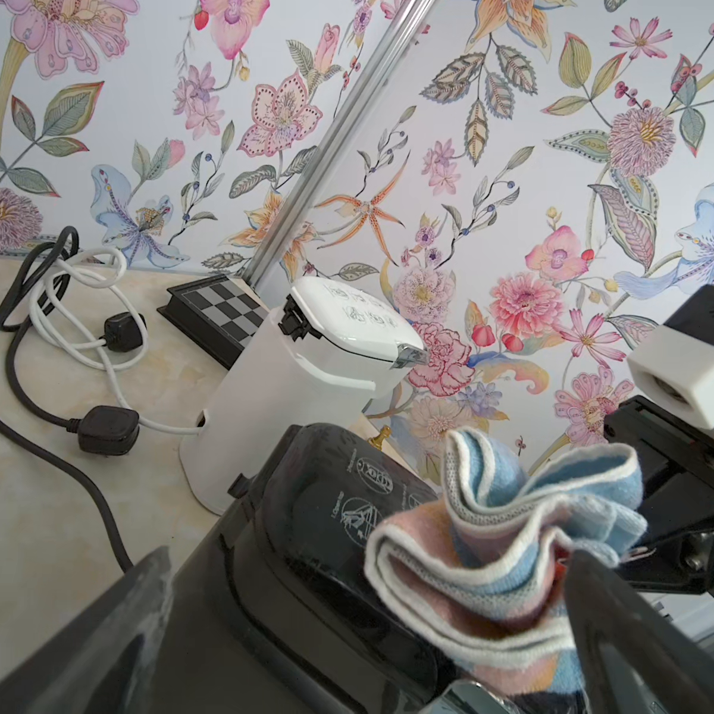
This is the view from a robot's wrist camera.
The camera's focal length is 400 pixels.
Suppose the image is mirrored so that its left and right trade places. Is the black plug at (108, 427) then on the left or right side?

right

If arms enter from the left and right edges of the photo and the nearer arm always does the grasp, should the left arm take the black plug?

yes

